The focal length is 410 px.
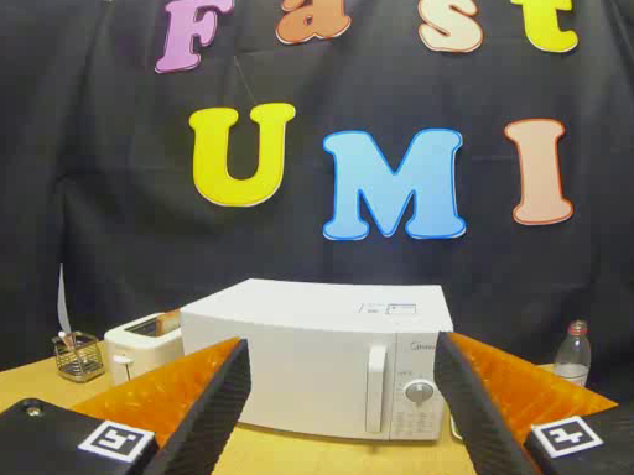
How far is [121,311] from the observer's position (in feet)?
3.65

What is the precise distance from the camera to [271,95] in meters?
1.03

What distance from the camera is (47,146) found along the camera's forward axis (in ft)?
3.39

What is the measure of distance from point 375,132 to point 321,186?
20.5cm

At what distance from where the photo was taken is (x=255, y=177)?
1.04 meters

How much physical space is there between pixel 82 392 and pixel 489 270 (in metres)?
0.94

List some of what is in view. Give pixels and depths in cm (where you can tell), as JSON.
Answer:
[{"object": "little dark wire basket", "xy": [78, 355]}, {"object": "clear plastic bottle", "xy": [572, 353]}, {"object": "vertical bar handle", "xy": [377, 387], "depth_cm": 51.4}, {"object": "small white toaster", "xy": [141, 344], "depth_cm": 62.3}, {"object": "boxy white microwave", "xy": [315, 356], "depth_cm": 54.0}]

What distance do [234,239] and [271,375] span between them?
0.56m

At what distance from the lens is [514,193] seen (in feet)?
2.91

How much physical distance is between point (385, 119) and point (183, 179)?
22.98 inches

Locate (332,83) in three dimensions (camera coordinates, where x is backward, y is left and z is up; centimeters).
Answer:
(-99.7, -3.7, 46.4)

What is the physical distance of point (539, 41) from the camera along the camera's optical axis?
87.0 centimetres

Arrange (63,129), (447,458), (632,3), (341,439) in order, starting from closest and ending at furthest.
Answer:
(447,458), (341,439), (632,3), (63,129)

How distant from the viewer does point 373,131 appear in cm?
96.8

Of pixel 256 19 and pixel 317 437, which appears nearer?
pixel 317 437

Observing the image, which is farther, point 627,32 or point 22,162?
point 22,162

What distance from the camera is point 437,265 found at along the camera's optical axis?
928 mm

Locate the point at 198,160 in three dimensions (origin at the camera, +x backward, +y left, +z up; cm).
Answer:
(-107.6, 33.2, 23.8)
